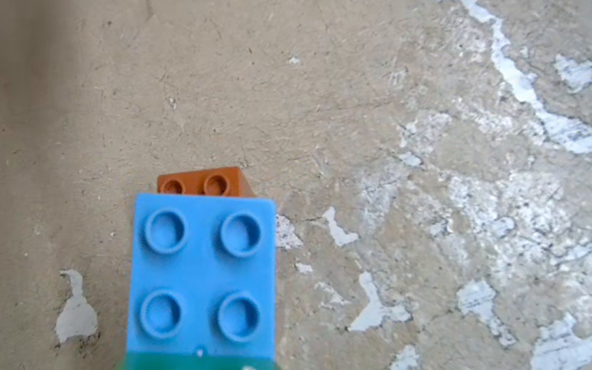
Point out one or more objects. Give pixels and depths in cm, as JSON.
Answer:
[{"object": "longer blue brick", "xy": [203, 274], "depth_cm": 9.6}]

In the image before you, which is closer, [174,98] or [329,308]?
[329,308]

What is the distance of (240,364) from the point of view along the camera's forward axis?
0.284 feet

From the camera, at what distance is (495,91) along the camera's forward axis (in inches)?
8.08

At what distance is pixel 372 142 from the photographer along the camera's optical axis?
0.20 metres

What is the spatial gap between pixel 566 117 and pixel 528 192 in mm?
32

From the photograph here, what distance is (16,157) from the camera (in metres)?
0.21

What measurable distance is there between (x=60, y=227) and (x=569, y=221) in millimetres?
208

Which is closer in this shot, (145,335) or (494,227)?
(145,335)

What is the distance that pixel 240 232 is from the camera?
0.10 m

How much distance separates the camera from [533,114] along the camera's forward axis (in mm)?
202

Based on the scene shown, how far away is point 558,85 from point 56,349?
0.23 meters

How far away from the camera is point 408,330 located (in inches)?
7.23

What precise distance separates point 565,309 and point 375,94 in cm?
10.0

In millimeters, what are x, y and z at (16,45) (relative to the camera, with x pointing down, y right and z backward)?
(-73, -156, -229)

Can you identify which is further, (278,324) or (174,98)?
(174,98)

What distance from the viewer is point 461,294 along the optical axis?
0.610 feet

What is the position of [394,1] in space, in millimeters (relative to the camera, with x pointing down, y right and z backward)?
(-77, 41, -218)
